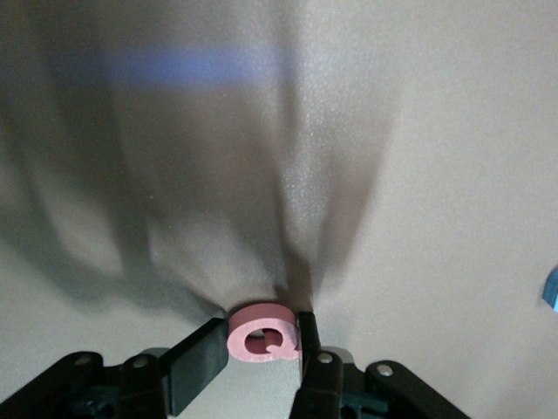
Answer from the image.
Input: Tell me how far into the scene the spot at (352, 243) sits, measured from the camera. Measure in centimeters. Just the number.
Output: 13
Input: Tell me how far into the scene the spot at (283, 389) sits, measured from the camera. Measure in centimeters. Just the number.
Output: 19
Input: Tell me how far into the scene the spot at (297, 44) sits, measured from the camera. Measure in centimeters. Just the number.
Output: 9
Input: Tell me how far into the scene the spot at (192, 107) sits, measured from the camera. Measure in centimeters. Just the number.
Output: 10
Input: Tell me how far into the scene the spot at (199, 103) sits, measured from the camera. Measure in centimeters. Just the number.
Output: 10
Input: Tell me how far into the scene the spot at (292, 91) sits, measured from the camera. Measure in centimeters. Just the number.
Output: 10
